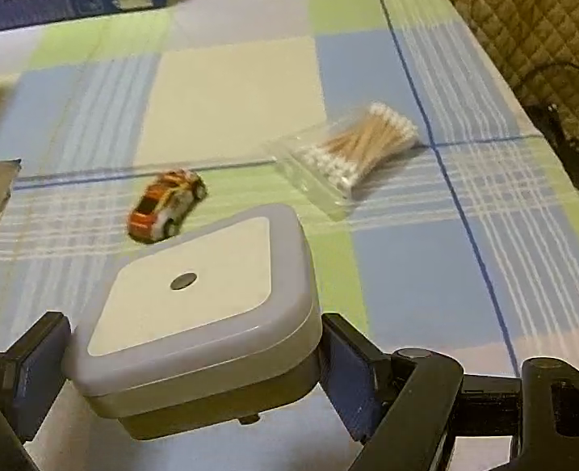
depth from camera for the surface at <563, 332>
A rough figure will do. Answer: Close to 32 cm.
Report the point-to-point distance between the surface at <222, 14> and the surface at <435, 231>. A rough figure will do. Answer: Roughly 35 cm in a straight line.
Between the surface at <563, 332> and the surface at <154, 348>, what's the distance? A rough figure will do. Answer: Looks like 28 cm.
Estimate the distance between the camera and the surface at <178, 344>. A rough figure will do. Answer: Its depth is about 11 cm.
How far away does the surface at <222, 14> sit from the point where this was shot? A rough figure will do. Answer: Its depth is about 59 cm.
Which is the more distant of the surface at <470, 21> and the surface at <394, 143>? Answer: Farther: the surface at <470, 21>
camera to the surface at <435, 231> distance pls
A rough figure will do. Answer: Approximately 38 cm.
How far does the camera sit from the surface at <154, 348>? A rough figure will do. Answer: 11 cm or so.
